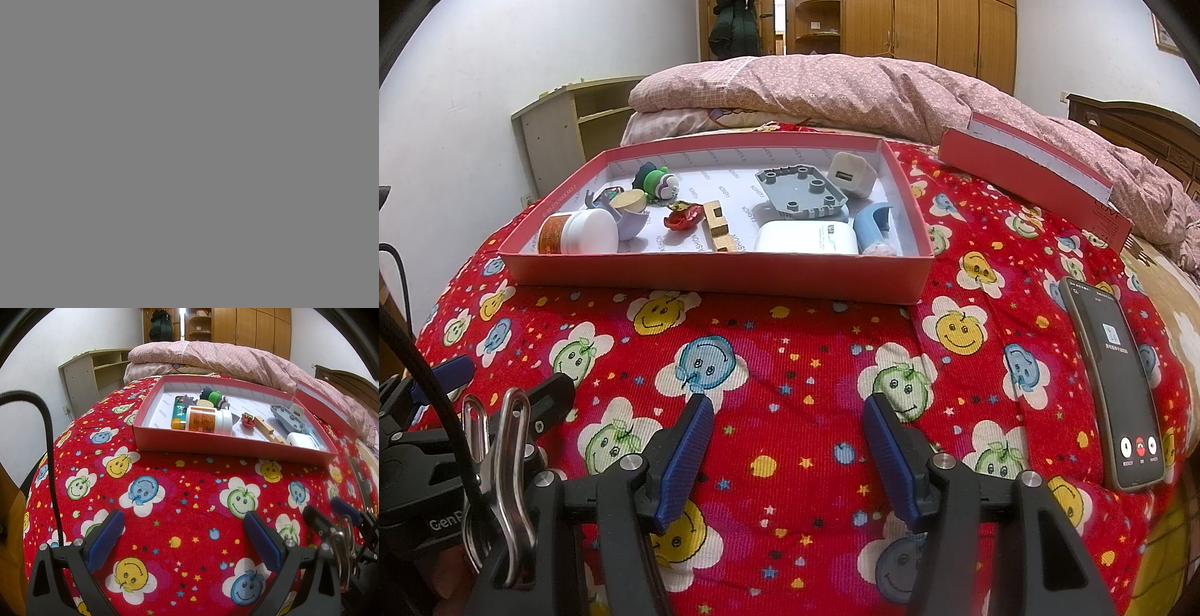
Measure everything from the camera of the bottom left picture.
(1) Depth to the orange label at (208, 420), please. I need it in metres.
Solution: 0.124 metres.
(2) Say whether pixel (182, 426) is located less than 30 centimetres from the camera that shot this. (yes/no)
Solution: Yes.
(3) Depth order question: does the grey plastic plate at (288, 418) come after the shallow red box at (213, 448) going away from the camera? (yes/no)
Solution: Yes.
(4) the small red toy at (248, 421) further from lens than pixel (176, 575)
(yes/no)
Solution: Yes.
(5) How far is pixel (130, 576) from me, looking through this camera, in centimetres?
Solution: 7.9 centimetres.
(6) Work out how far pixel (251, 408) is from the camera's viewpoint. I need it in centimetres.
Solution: 22.0 centimetres.
